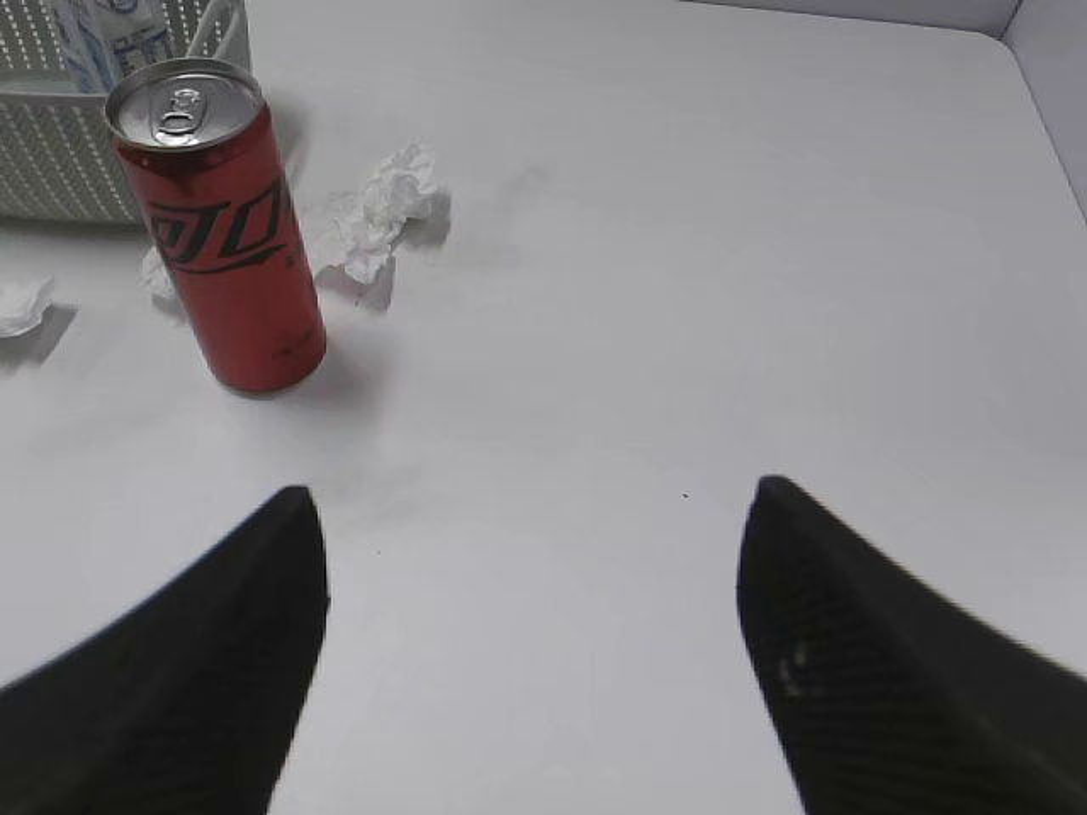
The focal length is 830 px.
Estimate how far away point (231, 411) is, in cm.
37.7
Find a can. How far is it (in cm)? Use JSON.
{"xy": [191, 119], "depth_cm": 28.7}
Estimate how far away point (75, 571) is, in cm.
32.8
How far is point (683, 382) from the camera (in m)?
0.400
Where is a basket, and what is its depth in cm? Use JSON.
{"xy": [61, 174], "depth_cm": 40.7}
